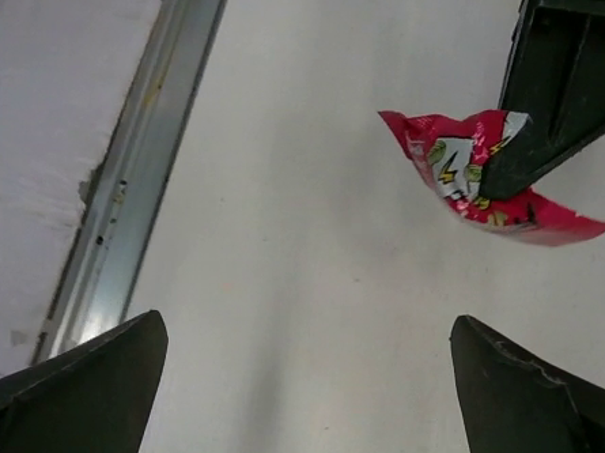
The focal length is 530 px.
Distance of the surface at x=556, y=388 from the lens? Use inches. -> 3.5 inches
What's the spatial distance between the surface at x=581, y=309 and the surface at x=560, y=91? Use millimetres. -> 206 millimetres
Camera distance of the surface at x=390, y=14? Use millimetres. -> 422 millimetres
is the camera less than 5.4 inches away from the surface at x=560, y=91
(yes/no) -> no
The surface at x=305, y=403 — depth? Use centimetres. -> 31.9 centimetres
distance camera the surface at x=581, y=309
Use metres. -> 0.363 metres
